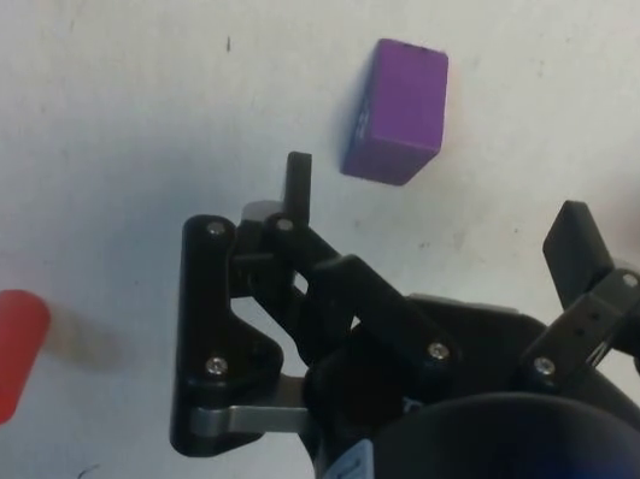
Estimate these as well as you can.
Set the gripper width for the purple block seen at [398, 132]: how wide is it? A gripper closing on the purple block seen at [398, 132] needs an opening of about 3.3 cm.
